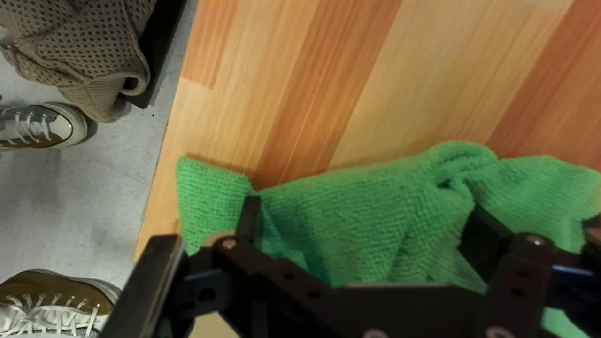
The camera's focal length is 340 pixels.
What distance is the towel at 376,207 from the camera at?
approx. 13.8 centimeters

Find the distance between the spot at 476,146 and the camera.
approx. 13.9 centimeters

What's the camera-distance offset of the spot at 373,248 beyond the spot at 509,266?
approx. 4.4 centimeters

